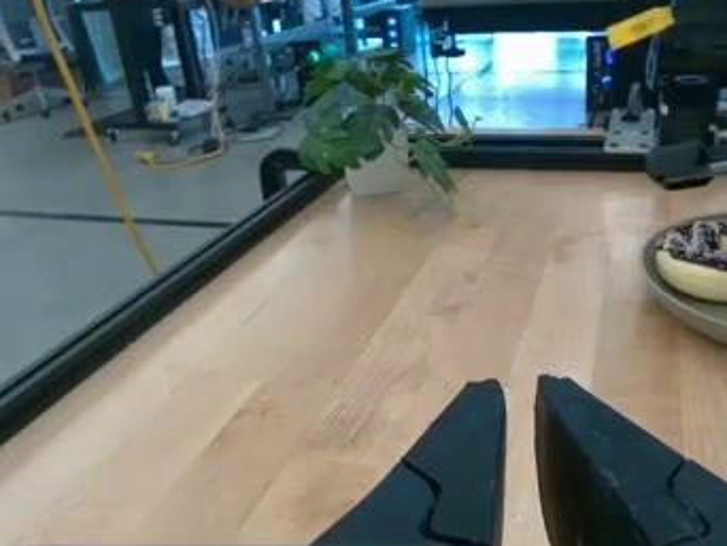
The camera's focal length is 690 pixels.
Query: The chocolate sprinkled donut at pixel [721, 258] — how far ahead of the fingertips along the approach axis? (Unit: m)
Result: 0.315 metres.
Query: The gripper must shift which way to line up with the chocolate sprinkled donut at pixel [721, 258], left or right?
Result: Right.
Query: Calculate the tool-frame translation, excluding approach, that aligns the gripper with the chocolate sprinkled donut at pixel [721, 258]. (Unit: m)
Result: Right by 0.161 metres / down by 0.083 metres.
